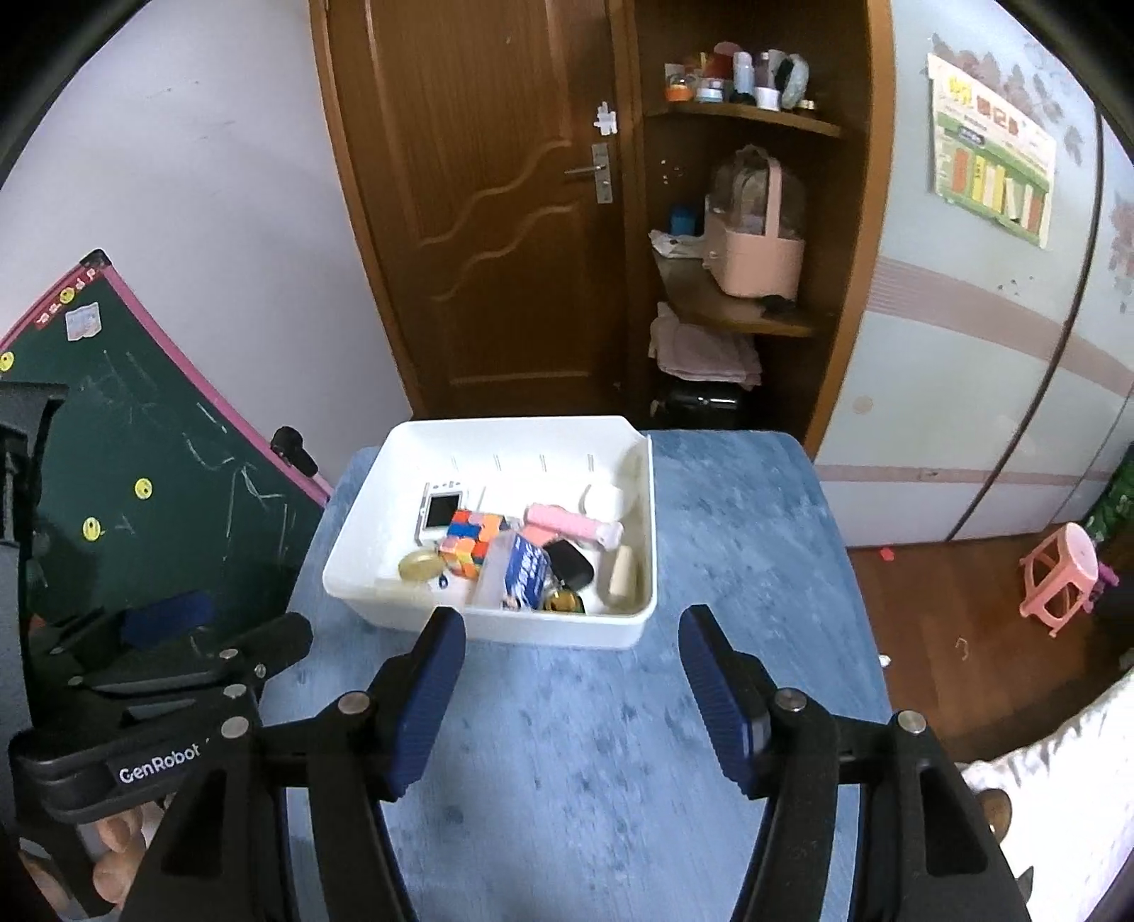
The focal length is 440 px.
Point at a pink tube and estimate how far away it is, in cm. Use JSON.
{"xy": [549, 516], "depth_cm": 44.6}
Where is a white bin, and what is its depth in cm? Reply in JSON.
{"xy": [537, 459], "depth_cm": 51.5}
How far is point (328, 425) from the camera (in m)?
1.064
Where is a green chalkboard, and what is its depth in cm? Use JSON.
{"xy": [203, 491], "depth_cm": 45.1}
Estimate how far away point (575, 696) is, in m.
0.354
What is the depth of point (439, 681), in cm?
9.2
